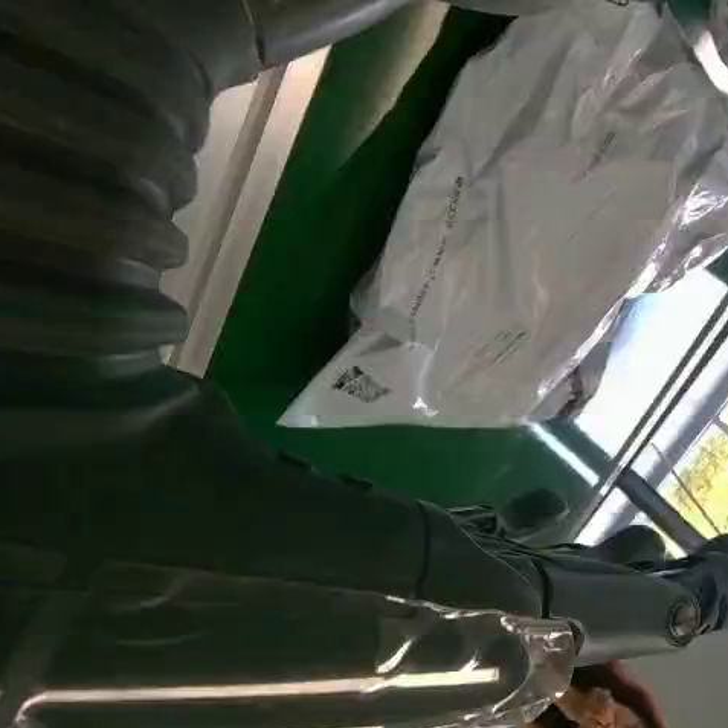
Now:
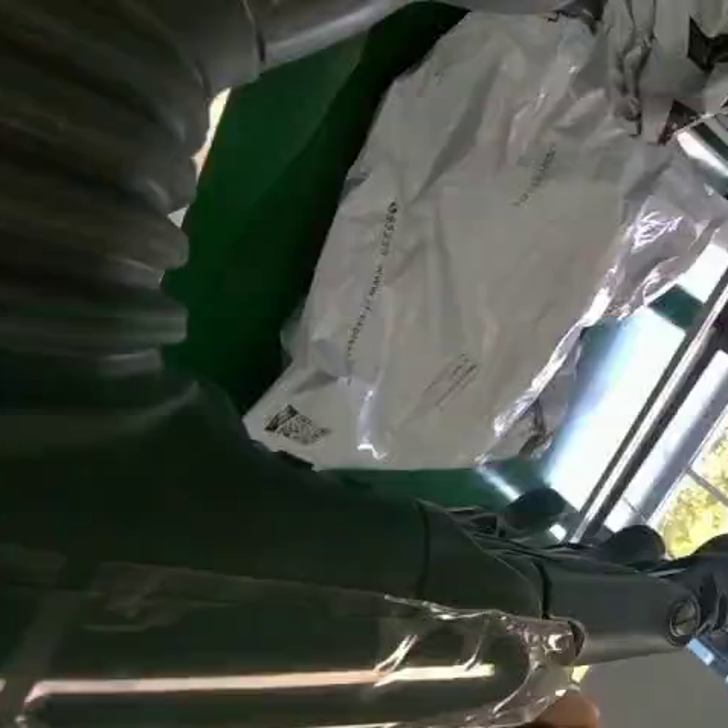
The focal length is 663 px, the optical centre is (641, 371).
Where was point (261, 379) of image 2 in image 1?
[332, 342]
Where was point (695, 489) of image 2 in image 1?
[720, 439]
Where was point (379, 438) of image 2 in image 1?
[431, 398]
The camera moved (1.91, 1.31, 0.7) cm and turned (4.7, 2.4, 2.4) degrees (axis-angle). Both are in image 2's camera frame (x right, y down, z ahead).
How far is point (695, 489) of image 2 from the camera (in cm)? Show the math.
Same point in image 1: (720, 439)
Lens distortion: small
Corrected for the turn = (720, 439) rotated by (-4.7, -2.4, -2.4) degrees = (697, 491)
Disparity in x = 697 - 695 = 2 px, too small to triangulate
Estimated depth ~ 340.1 cm
